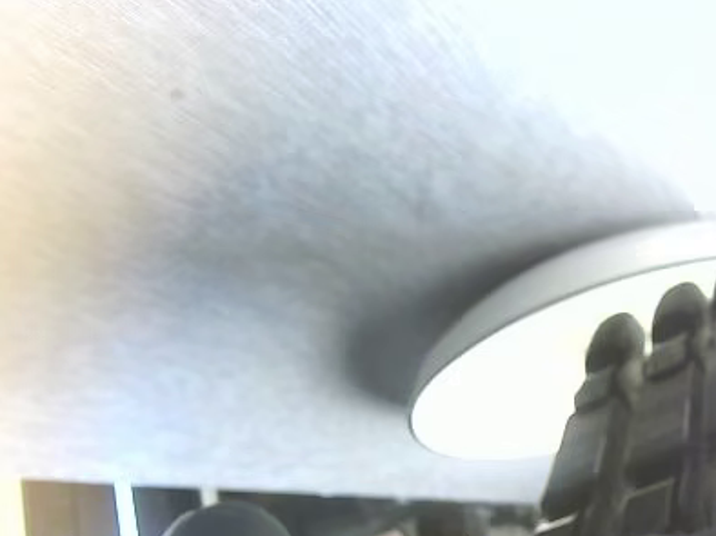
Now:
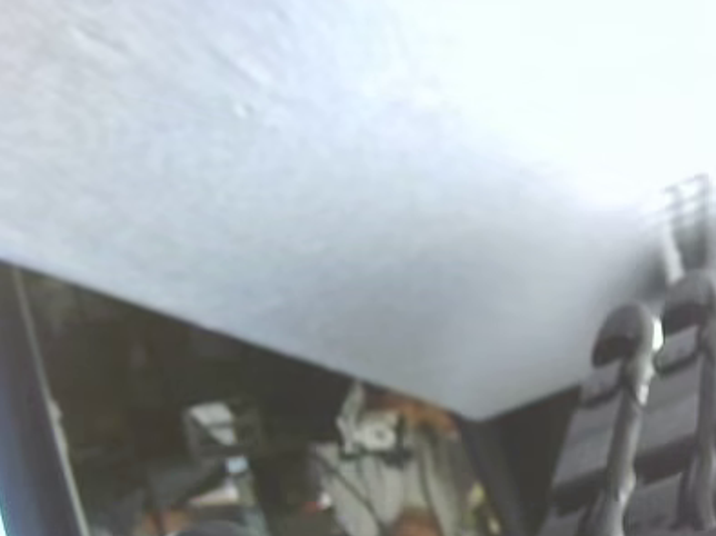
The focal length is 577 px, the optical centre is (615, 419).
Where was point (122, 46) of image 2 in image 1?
[112, 316]
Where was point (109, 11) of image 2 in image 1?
[82, 290]
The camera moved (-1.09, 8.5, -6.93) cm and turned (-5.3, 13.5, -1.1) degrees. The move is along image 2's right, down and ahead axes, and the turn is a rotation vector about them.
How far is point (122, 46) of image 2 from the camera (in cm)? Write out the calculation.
Match in image 1: (112, 316)
Lens distortion: too large to triangulate
Depth ≈ 19.3 cm
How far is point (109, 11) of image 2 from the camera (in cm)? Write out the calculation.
Match in image 1: (82, 290)
Lens distortion: too large to triangulate
Depth ≈ 18.0 cm
